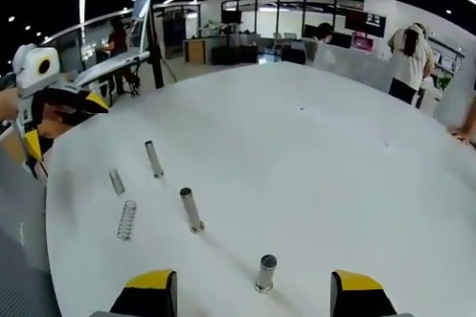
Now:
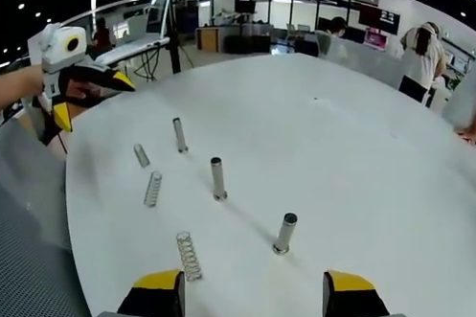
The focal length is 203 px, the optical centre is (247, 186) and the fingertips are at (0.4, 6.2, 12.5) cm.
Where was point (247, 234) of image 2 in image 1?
[227, 269]
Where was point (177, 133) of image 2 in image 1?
[151, 157]
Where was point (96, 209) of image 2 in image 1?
[74, 237]
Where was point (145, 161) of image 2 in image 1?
[120, 188]
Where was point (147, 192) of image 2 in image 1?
[121, 224]
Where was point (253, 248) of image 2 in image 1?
[234, 285]
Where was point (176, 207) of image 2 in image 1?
[151, 239]
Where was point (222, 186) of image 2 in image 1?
[197, 217]
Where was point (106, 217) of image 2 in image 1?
[84, 248]
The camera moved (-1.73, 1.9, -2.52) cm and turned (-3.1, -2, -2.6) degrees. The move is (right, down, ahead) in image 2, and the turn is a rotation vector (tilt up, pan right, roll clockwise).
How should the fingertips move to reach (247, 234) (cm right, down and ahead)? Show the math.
Same point in image 1: (227, 269)
Lens distortion: too large to triangulate
Estimated depth ~ 21.4 cm
Right of the camera ~ 0.1 cm
Down from the camera ~ 5.2 cm
Offset = (right, down, depth) - fingertips = (0.1, 5.2, 21.4) - (0.4, 6.2, 12.5) = (-0.3, -1.0, 8.9) cm
If I closed now, would that point be between the fingertips? no
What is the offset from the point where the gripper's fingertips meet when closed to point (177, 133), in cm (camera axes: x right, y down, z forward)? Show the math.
Same point in image 1: (151, 157)
Lens distortion: too large to triangulate
Estimated depth ~ 28.2 cm
Right of the camera ~ -10.3 cm
Down from the camera ~ -7.8 cm
Offset = (right, down, depth) - fingertips = (-10.3, -7.8, 28.2) - (0.4, 6.2, 12.5) = (-10.7, -14.0, 15.7) cm
If I closed now, would that point be between the fingertips? no
